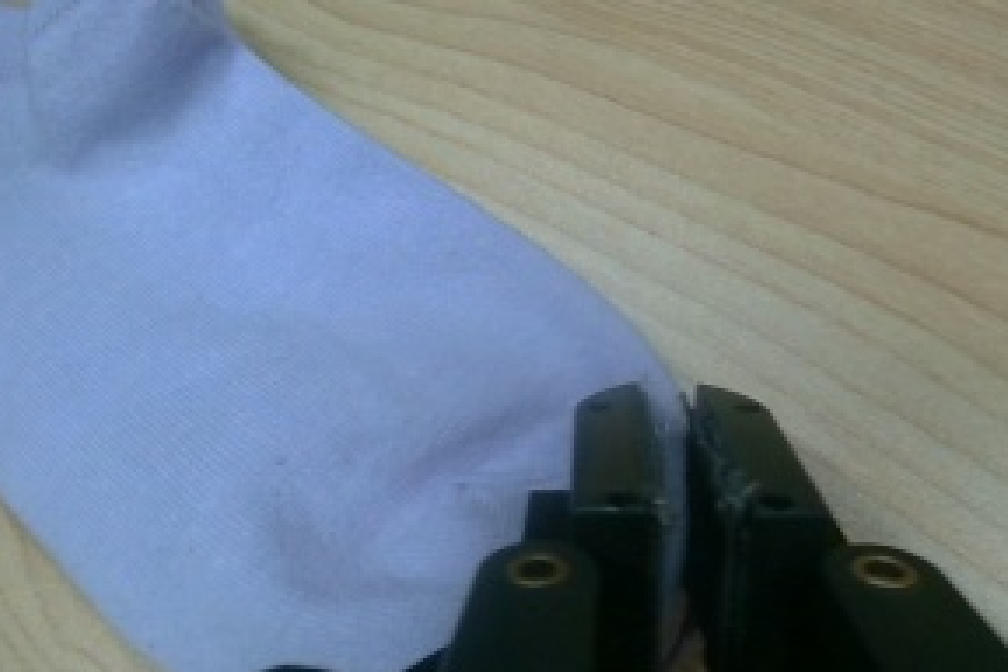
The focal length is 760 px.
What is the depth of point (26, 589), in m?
0.119
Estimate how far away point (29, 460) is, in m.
0.106
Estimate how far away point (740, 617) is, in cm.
7.5
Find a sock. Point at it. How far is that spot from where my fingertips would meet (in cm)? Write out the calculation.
Where the fingertips would meet: pixel (650, 463), depth: about 11.2 cm
Sock: pixel (253, 362), depth: about 10.9 cm
Forward = object depth - fingertip depth = 10.9 - 11.2 = -0.3 cm
Right of the fingertips: about -5.7 cm
Down from the fingertips: about -1.5 cm
Total distance = sqrt(forward^2 + right^2 + down^2) = sqrt((-0.3)^2 + (-5.7)^2 + (-1.5)^2) = 5.9 cm
